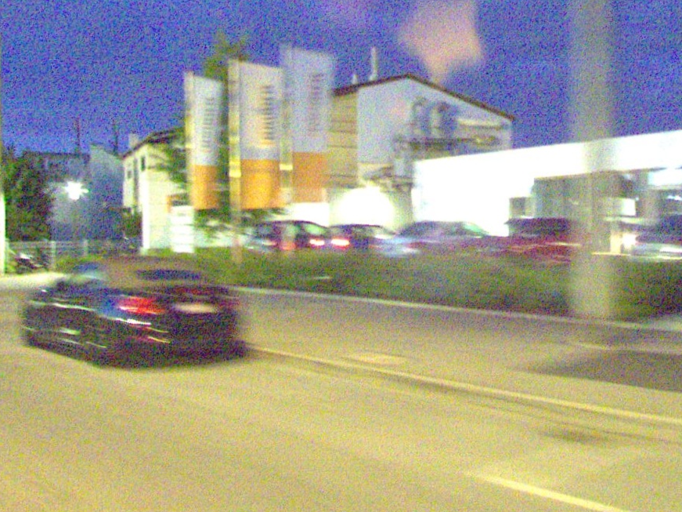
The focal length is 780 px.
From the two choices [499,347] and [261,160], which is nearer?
[499,347]

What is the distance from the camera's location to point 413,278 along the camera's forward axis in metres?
15.7

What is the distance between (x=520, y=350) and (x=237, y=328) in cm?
375

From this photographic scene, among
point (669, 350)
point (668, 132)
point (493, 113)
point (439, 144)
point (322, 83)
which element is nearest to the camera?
point (669, 350)

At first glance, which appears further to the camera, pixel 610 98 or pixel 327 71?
pixel 327 71

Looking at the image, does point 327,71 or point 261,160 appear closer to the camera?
point 327,71

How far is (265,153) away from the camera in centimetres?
2325

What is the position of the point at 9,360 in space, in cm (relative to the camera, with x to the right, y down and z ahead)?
(-447, 137, 1148)

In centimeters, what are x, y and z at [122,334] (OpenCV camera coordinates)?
(-256, 90, 981)

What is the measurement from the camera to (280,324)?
1410 cm

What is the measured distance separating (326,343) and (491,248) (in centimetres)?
704

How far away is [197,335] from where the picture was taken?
10.3 metres

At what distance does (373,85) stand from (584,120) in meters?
47.6

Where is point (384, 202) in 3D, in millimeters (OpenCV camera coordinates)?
(2726, -3137, 47078)

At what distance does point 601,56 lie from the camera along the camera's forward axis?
9.51 metres

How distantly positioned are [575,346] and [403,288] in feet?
19.5

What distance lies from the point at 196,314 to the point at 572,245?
11.4 m

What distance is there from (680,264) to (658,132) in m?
14.5

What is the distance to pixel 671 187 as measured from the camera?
27.0 meters

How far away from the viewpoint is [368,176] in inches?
2184

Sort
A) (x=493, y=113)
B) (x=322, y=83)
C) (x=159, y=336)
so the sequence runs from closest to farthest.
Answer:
(x=159, y=336) → (x=322, y=83) → (x=493, y=113)

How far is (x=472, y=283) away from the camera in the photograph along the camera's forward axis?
48.2 ft

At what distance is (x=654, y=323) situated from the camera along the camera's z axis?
1102 centimetres
